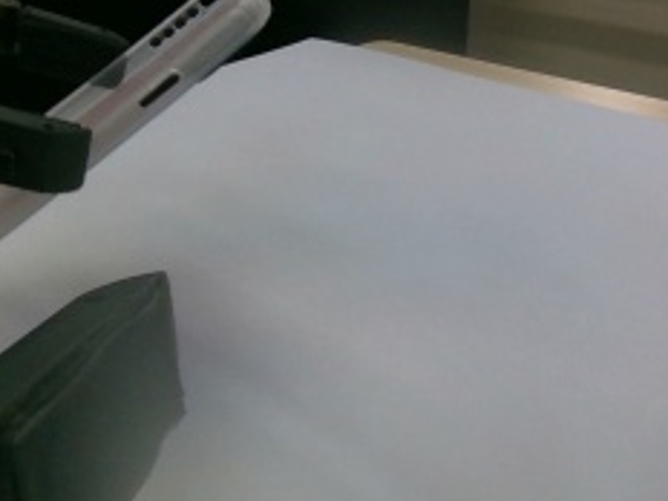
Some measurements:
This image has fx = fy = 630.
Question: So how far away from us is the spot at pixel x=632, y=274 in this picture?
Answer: It's about 28.7 cm away.

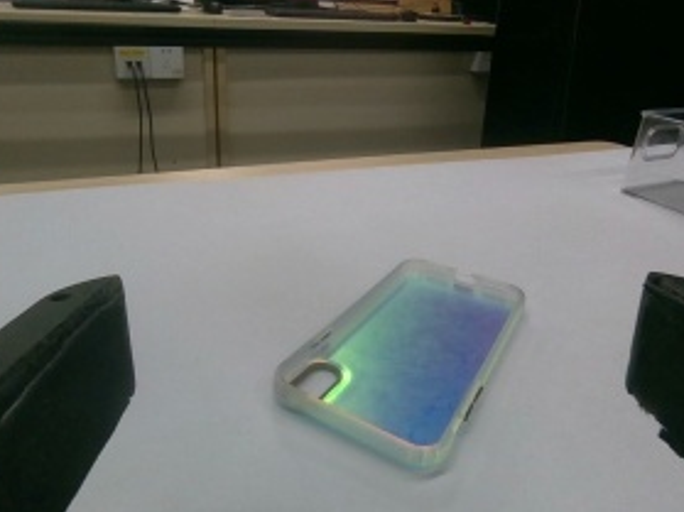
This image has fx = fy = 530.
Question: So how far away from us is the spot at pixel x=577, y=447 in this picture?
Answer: It's about 21.1 cm away.

